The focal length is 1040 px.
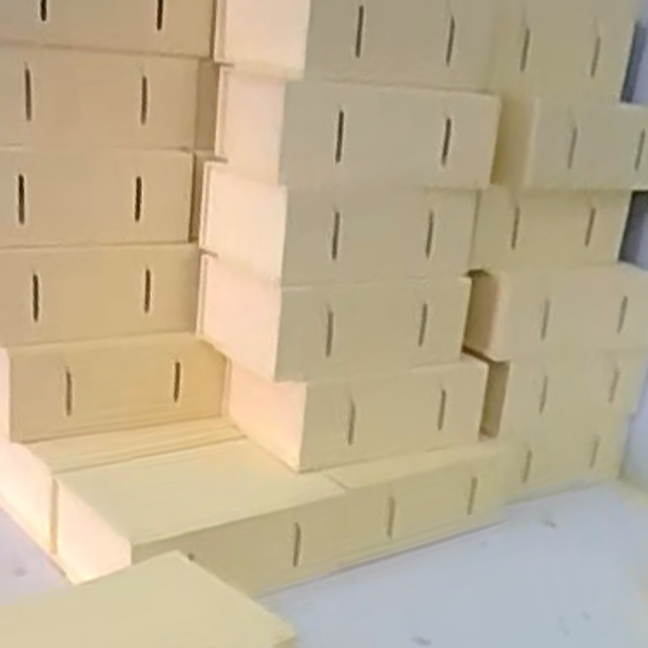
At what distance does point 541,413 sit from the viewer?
80.2 centimetres

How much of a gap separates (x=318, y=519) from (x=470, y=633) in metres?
0.119

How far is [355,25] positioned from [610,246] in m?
0.277

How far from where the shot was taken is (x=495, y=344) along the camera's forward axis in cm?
77.3

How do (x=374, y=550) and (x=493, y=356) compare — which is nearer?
(x=374, y=550)

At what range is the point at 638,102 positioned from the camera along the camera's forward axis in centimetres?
83.9

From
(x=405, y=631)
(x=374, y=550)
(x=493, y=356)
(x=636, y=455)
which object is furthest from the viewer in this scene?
(x=636, y=455)

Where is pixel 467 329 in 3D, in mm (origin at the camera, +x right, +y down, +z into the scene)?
(104, 5, 758)

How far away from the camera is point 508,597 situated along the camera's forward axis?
2.159 ft

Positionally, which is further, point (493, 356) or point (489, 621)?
point (493, 356)

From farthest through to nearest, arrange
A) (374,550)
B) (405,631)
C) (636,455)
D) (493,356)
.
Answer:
(636,455), (493,356), (374,550), (405,631)

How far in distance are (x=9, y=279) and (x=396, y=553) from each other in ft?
1.038

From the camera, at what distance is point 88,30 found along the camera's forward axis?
68.0cm

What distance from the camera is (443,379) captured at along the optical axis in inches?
29.33

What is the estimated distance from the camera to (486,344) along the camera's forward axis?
0.768 metres

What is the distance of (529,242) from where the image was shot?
778 millimetres

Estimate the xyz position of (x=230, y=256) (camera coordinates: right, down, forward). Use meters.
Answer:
(-0.063, -0.044, 0.714)

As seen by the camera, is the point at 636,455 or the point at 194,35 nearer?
the point at 194,35

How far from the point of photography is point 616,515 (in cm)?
78.6

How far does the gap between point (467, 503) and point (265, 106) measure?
12.16 inches

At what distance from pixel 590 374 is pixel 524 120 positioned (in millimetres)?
209

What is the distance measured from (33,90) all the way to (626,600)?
50.7 centimetres

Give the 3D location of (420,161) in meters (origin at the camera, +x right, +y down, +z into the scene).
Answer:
(0.063, -0.103, 0.690)
